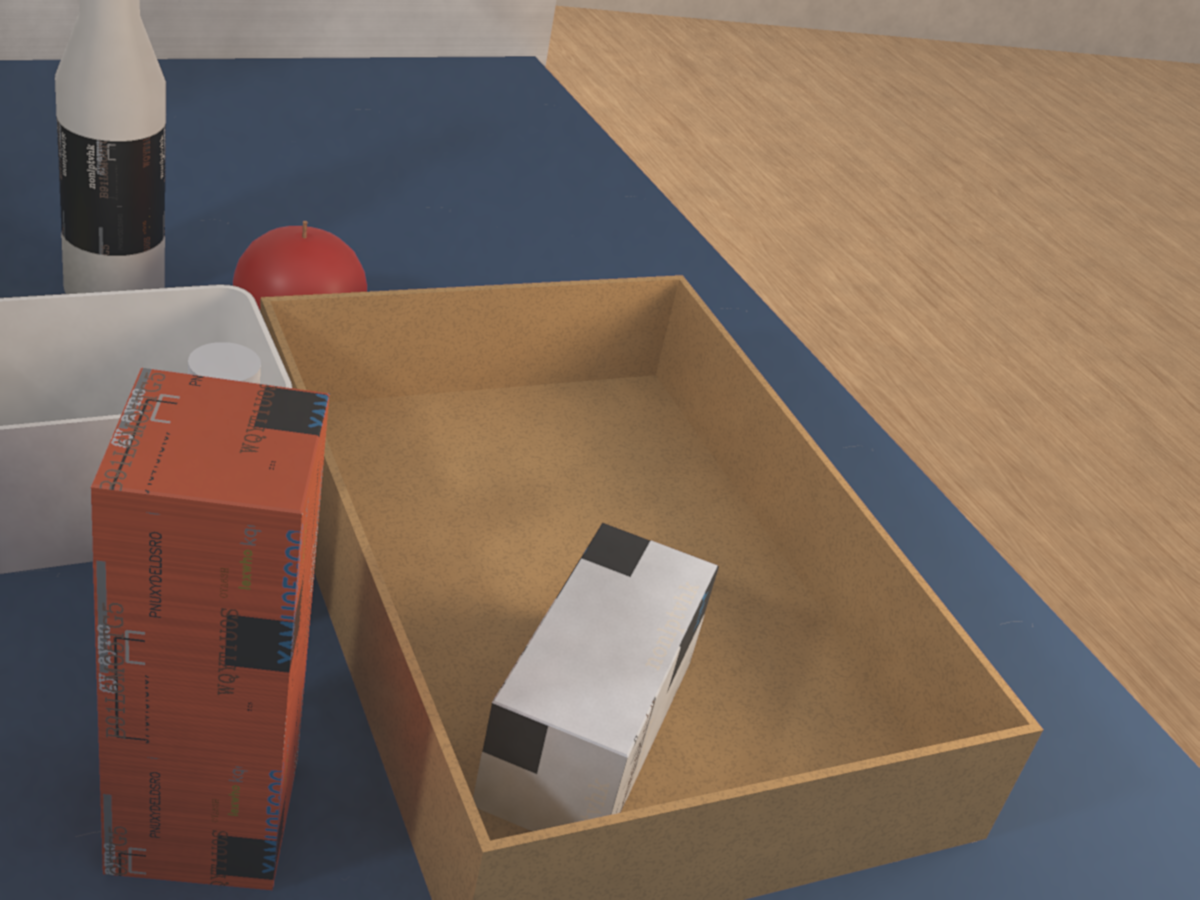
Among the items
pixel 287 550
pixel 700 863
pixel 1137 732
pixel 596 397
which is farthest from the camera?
pixel 596 397

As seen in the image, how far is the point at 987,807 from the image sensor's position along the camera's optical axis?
0.666 metres

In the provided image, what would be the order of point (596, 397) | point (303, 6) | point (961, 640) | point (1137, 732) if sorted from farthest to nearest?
point (303, 6) > point (596, 397) > point (1137, 732) > point (961, 640)

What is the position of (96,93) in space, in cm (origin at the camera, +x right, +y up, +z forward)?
(-27.9, 19.7, 81.3)

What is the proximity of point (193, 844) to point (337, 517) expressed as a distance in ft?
0.565

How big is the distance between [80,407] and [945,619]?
0.466 meters

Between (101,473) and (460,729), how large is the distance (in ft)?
0.838

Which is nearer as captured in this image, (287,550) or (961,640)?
(287,550)

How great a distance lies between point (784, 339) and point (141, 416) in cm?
59.3

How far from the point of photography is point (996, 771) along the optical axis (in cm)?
64.9

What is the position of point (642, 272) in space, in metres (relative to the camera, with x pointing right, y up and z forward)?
(0.031, 0.128, 1.056)

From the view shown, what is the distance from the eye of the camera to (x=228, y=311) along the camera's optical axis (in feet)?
2.598

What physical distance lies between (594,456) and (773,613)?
0.151 meters

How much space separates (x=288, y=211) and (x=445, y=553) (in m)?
0.371

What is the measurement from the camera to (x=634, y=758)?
0.624m

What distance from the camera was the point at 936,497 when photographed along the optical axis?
0.899 m

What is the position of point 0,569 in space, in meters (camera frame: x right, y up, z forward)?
(-0.288, -0.057, 0.705)

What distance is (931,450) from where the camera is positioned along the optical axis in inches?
81.79

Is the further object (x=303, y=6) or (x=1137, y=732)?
(x=303, y=6)

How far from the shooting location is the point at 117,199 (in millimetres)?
852

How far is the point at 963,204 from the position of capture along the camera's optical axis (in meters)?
2.767

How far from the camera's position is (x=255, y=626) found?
0.506 m

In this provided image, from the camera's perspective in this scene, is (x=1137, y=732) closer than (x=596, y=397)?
Yes
